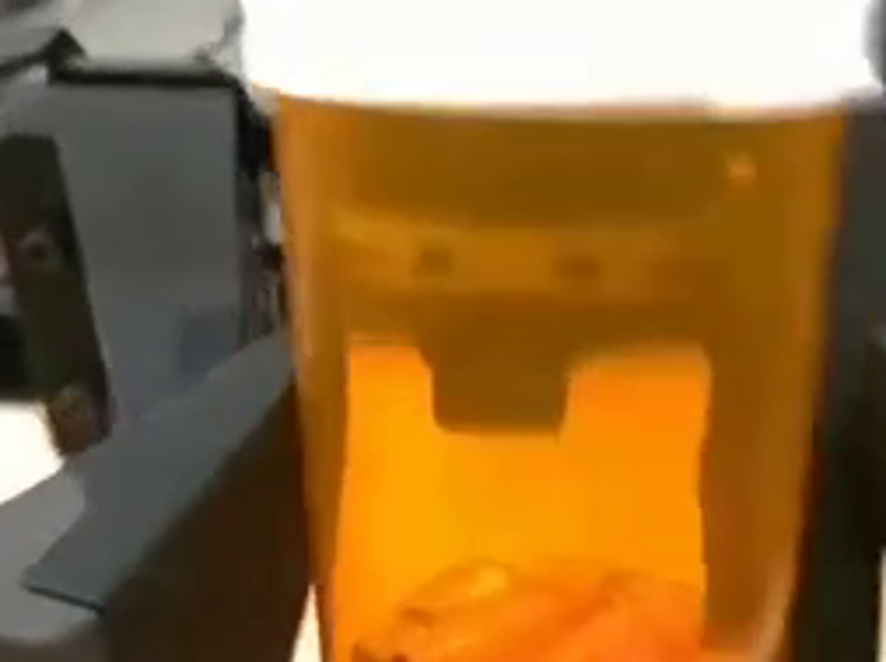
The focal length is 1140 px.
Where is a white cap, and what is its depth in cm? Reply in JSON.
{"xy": [457, 40], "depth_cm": 7.8}
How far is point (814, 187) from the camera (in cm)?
8.4
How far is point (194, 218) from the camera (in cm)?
12.6
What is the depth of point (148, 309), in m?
0.12
